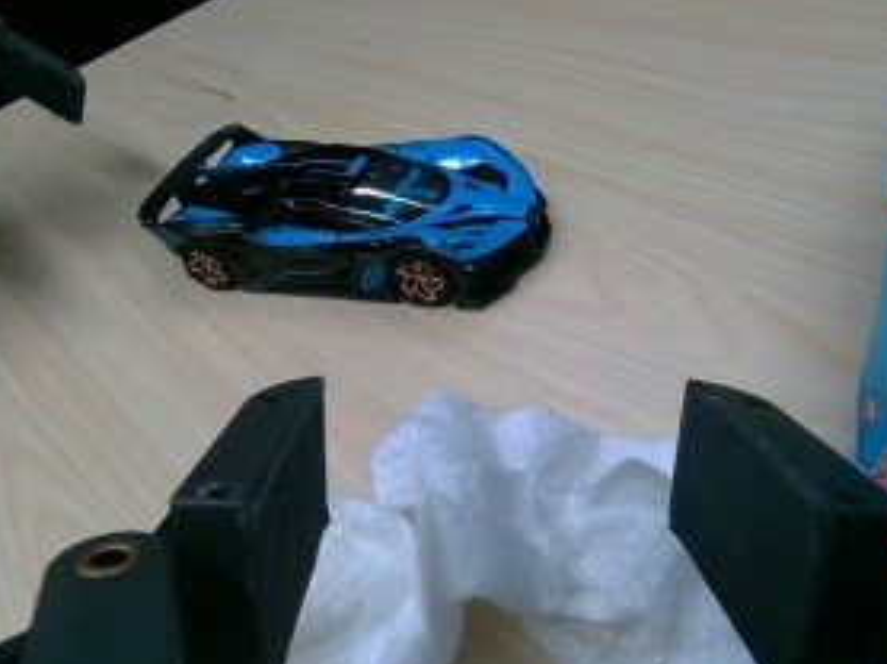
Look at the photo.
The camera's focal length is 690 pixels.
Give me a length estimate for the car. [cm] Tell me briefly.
End to end, the car spans about 15.2 cm.
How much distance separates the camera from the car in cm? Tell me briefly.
Looking through the camera, the car is about 23.2 cm away.
